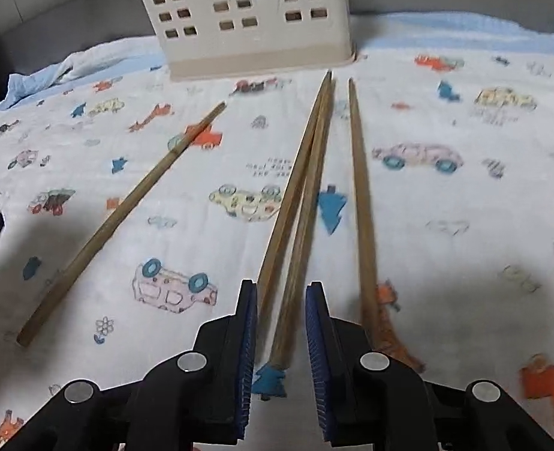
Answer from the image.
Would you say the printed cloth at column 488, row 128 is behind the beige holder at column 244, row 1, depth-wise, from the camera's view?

no

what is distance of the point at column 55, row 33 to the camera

426 millimeters

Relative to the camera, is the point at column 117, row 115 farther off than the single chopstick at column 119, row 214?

yes

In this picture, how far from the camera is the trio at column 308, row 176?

217 millimeters

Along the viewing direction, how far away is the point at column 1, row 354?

172 millimeters

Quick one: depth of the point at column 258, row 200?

217 millimeters

